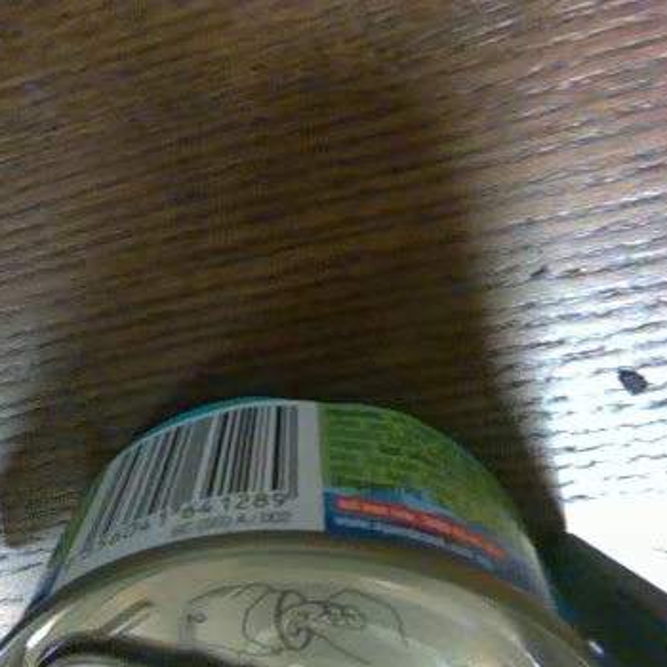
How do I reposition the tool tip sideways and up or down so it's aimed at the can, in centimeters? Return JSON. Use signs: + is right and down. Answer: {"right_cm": 0.4, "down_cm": -2.8}
